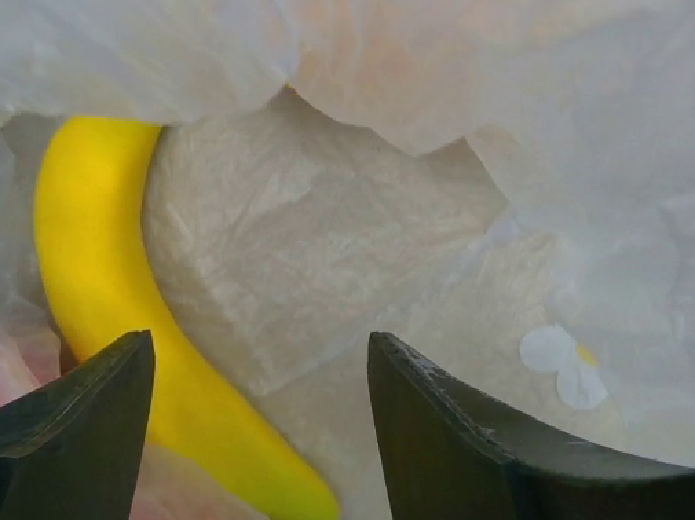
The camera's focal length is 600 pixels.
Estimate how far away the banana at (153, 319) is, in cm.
19.1
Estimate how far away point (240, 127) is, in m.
0.208
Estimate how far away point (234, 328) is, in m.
0.205
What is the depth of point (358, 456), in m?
0.199
